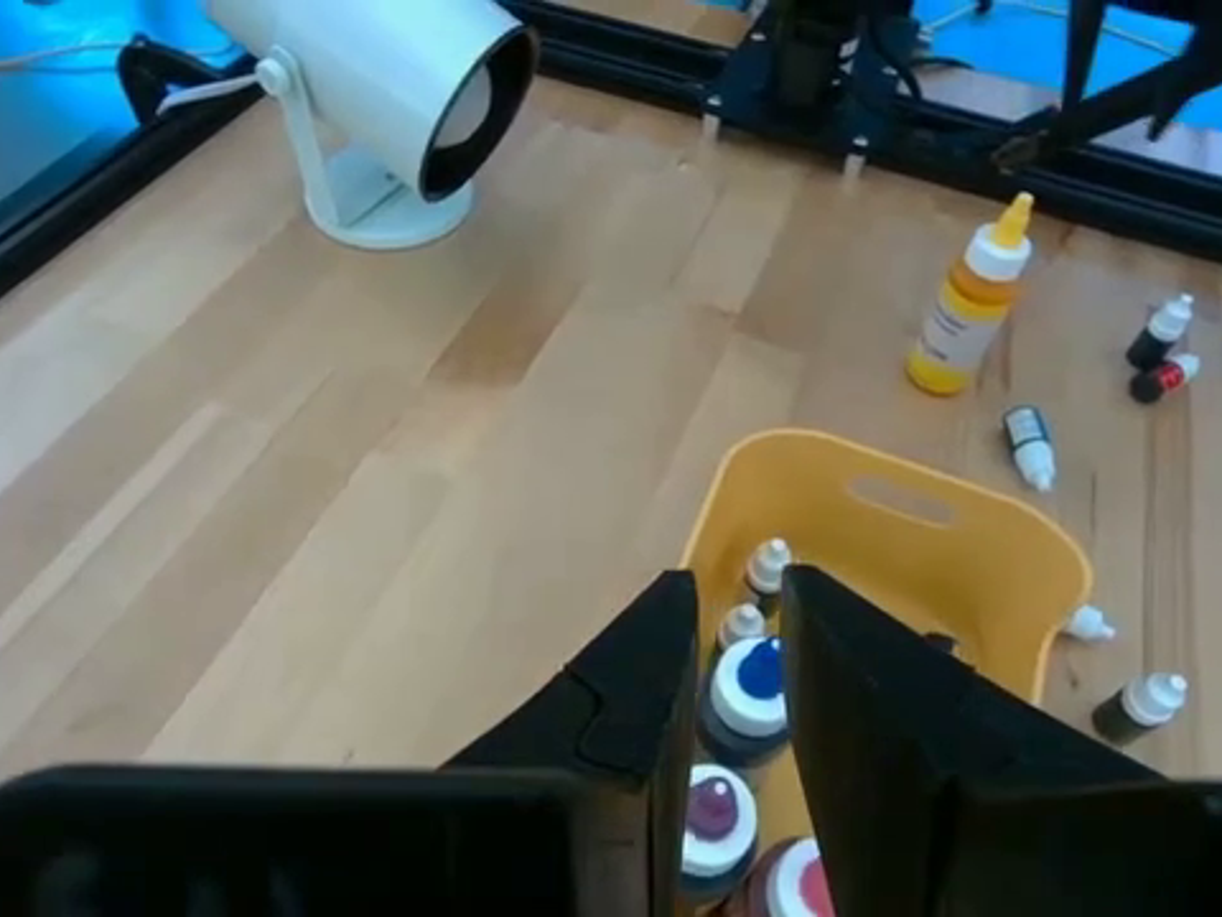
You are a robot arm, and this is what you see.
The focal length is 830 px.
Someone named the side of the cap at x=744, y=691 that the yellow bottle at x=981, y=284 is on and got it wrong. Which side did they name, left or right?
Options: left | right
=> left
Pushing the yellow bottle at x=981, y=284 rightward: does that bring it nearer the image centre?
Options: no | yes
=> no
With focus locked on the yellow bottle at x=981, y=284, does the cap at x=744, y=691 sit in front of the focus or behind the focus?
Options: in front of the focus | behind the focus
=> in front of the focus
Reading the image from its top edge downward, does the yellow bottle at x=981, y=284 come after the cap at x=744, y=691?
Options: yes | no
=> no
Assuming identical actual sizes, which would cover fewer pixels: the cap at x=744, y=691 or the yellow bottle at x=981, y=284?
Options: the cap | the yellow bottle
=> the yellow bottle
